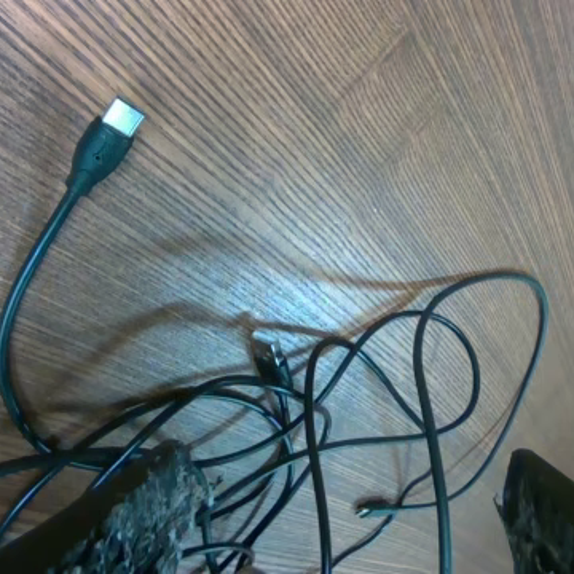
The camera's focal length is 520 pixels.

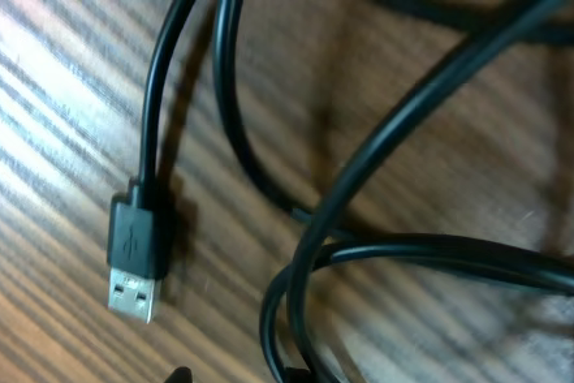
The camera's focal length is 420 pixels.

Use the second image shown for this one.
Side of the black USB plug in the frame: left.
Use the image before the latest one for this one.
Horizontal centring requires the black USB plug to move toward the right.
